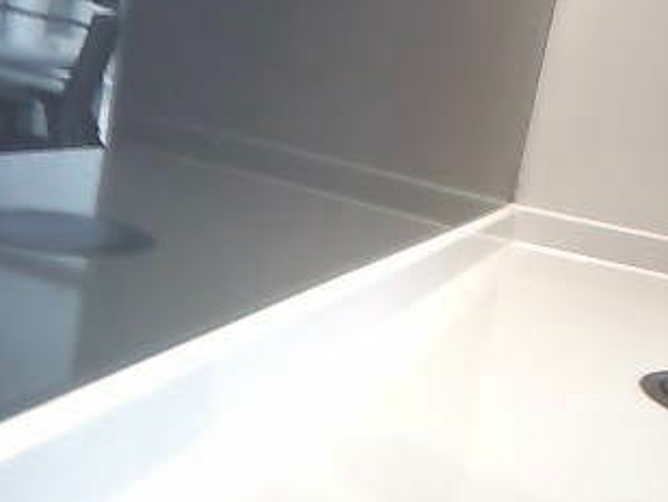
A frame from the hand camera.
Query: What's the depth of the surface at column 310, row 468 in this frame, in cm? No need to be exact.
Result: 50 centimetres
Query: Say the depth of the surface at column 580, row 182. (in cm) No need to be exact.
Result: 127 centimetres
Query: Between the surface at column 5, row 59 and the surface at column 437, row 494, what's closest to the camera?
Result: the surface at column 5, row 59
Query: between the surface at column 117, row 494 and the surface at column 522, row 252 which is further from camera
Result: the surface at column 522, row 252
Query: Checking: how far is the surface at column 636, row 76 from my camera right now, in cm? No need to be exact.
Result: 123 centimetres
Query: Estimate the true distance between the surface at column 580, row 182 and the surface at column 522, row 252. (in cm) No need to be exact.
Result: 12 centimetres
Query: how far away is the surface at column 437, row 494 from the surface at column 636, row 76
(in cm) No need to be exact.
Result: 87 centimetres
